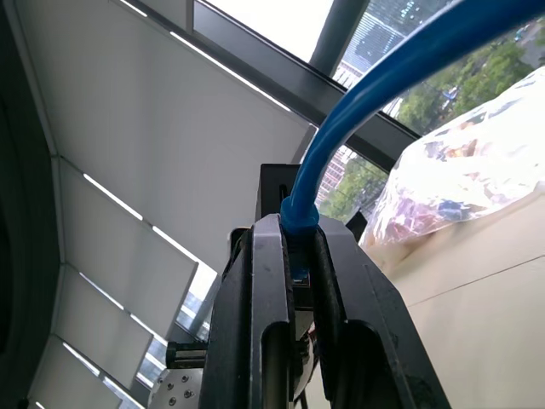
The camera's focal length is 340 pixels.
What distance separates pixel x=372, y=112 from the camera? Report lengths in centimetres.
~6.0 cm

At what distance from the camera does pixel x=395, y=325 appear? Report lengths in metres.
~0.060 m

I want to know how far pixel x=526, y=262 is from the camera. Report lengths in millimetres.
~307 mm

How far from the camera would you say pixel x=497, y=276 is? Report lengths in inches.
~13.0 in

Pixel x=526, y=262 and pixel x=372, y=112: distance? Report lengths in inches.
~13.3 in

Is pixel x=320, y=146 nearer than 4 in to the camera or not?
yep

